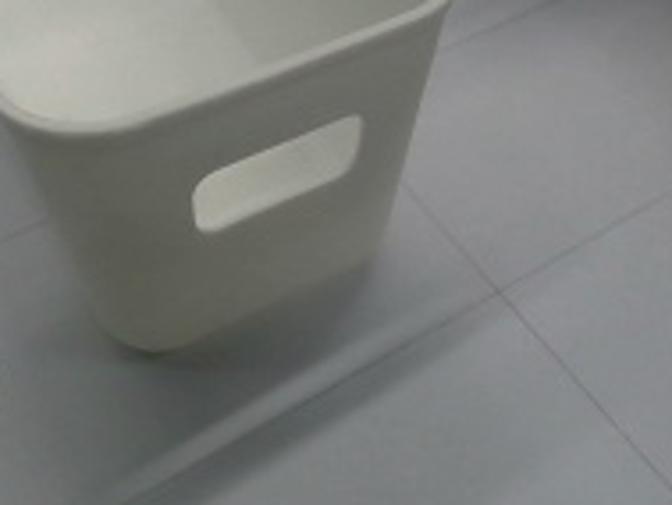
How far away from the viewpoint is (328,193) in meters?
0.185

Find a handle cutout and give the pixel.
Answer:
[272, 168]

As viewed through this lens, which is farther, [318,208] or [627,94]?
[627,94]

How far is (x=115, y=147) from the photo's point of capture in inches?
5.31

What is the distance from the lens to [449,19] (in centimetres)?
29.8

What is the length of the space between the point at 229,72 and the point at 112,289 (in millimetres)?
120

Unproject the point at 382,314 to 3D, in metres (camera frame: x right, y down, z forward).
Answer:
(0.013, 0.018, 0.221)

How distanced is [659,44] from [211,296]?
202mm

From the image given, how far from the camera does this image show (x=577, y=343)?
21.9 cm

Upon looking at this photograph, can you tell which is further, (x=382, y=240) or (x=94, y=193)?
(x=382, y=240)

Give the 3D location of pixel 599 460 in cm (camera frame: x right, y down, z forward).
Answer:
(6.8, 5.4, 19.9)

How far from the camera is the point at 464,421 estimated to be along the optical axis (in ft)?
0.666

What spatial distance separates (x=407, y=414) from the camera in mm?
203

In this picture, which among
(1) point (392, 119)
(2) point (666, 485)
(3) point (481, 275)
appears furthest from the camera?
(3) point (481, 275)

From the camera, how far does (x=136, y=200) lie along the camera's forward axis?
0.492 ft

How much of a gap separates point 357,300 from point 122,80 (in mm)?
118

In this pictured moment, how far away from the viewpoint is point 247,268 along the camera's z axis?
0.193m

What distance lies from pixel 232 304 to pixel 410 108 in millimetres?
69
